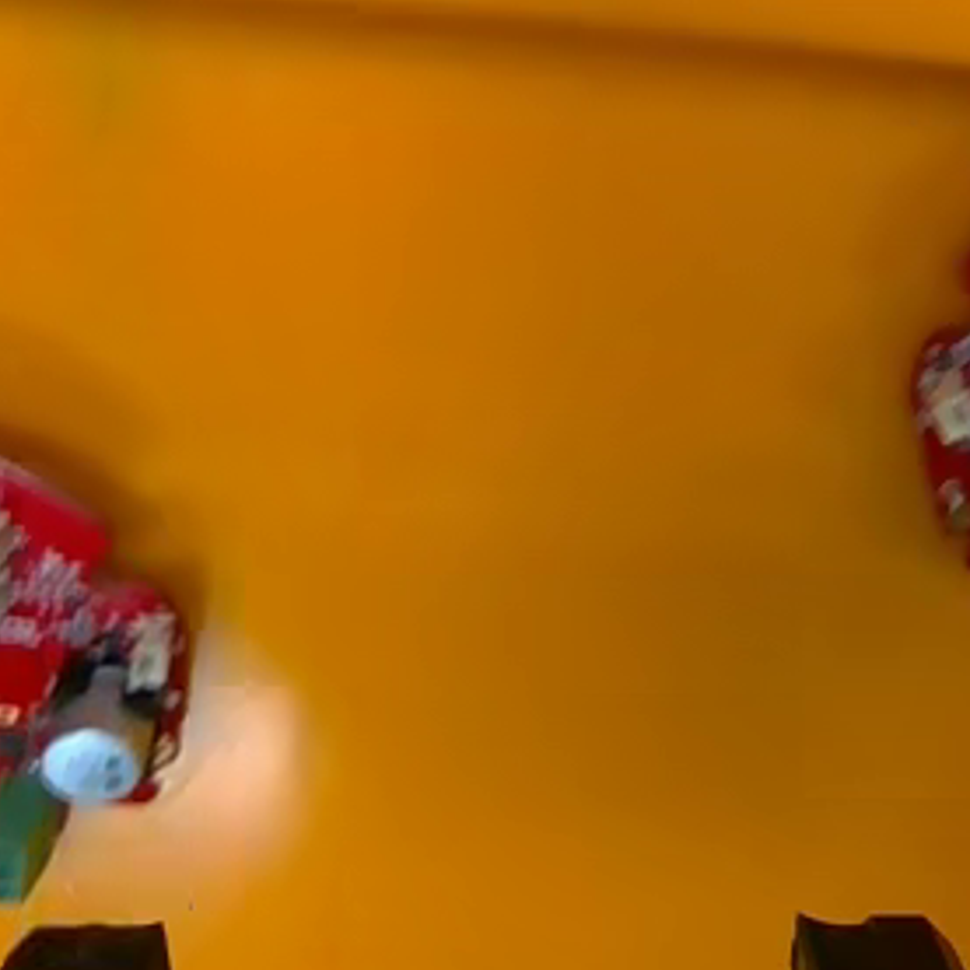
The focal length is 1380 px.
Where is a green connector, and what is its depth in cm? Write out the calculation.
Pixel: (26, 828)
Opposite edges: (22, 899), (30, 774)
Size in the image = sqrt((30 - 22)**2 + (899 - 774)**2) = 125 px
True size ~ 2.1 cm
Distance from the camera = focal length * true size / size in the image = 1380 * 2.1 / 125 = 23.2 cm
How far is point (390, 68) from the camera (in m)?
0.206
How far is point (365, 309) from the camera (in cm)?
21.9
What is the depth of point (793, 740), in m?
0.254
